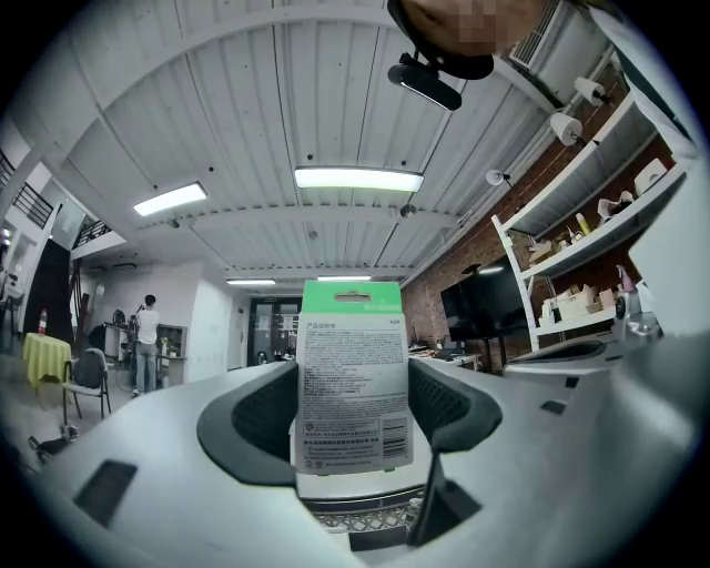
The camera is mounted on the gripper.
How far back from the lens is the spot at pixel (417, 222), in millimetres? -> 2320 mm
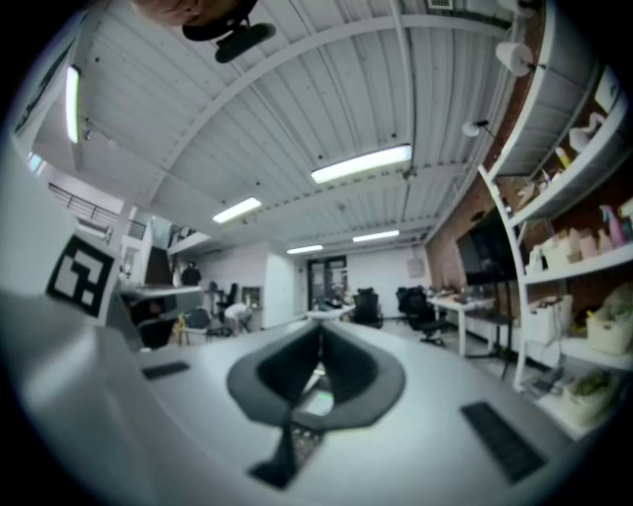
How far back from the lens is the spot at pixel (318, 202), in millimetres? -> 2581 mm
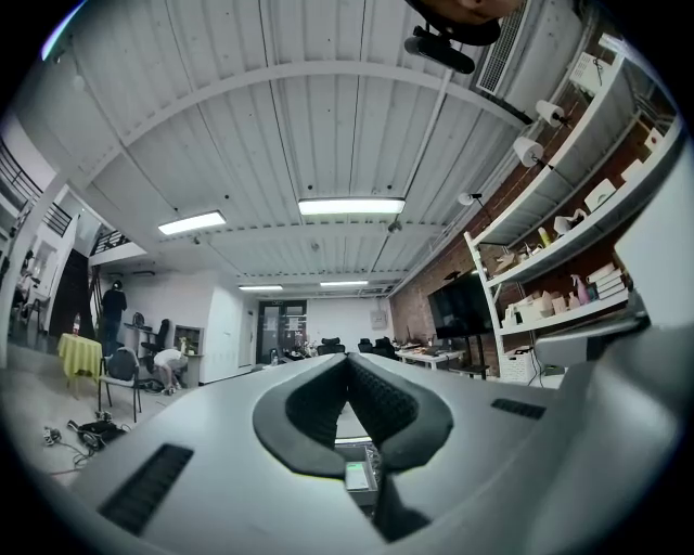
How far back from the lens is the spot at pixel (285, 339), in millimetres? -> 4793 mm
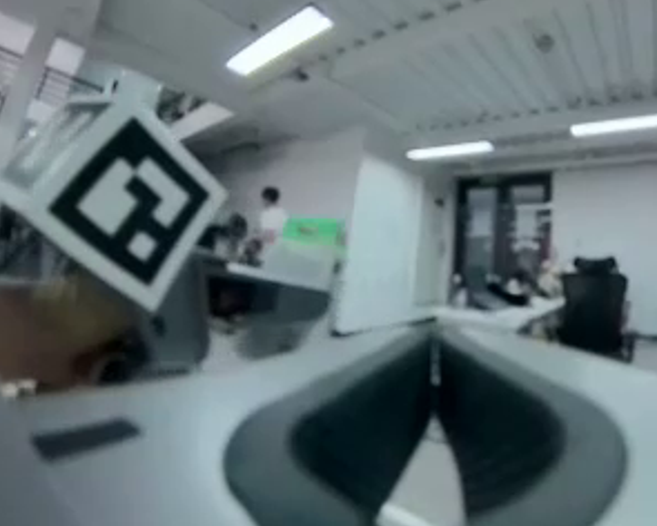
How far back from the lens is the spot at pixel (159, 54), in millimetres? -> 3333 mm
